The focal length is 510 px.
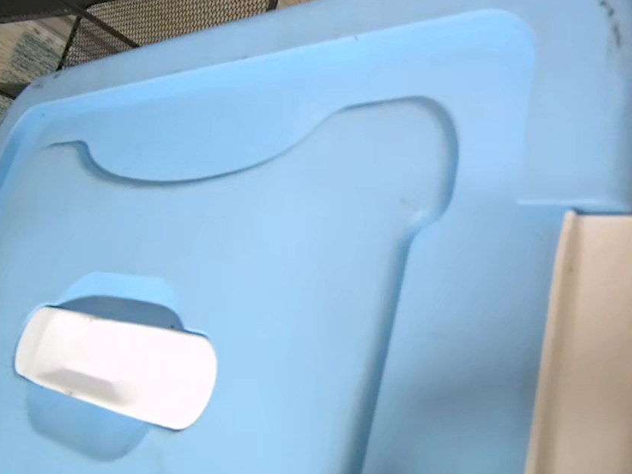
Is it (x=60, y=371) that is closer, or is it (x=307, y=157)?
(x=307, y=157)

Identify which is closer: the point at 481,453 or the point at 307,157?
the point at 481,453

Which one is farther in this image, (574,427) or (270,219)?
(270,219)

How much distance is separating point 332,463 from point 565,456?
0.053 metres

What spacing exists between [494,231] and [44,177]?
0.229 metres

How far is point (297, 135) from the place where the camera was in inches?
6.49

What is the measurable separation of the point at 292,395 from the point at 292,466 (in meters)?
0.015

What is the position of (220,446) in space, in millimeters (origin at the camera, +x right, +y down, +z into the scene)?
(-22, 50, 141)

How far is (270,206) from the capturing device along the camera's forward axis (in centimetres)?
16.1

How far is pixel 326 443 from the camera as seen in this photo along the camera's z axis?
11.7 centimetres

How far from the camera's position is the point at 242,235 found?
165mm

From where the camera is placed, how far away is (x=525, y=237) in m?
0.100

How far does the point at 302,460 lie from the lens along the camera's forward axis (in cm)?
12.0

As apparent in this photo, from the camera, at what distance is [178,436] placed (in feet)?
0.501

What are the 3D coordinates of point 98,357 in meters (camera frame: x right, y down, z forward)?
(-0.064, 0.036, 0.187)

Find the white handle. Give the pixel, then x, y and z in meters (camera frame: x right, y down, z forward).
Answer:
(114, 378), at (-0.057, 0.040, 0.177)

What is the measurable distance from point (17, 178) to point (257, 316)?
194mm

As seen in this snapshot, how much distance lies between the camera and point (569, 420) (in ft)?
0.266
